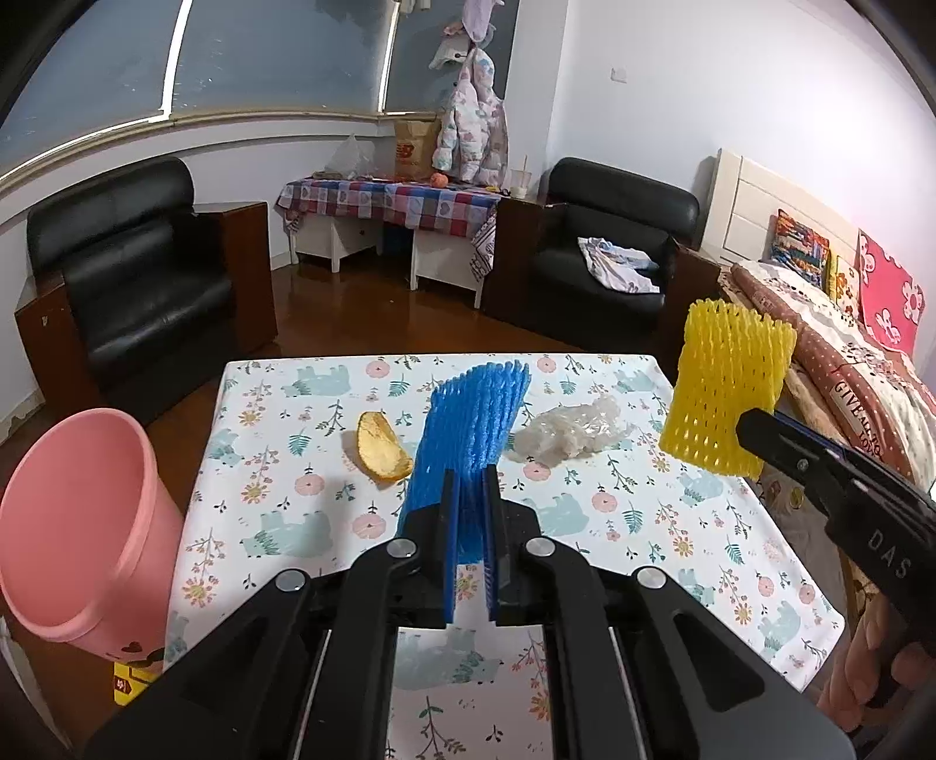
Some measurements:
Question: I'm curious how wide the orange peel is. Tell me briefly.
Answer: About 3.8 cm, judging by the image.

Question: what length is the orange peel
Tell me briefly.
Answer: Around 5.8 cm long.

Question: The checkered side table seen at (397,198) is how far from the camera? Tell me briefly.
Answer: About 148.6 cm from the camera.

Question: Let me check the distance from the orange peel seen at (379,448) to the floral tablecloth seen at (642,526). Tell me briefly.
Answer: About 22.0 cm apart.

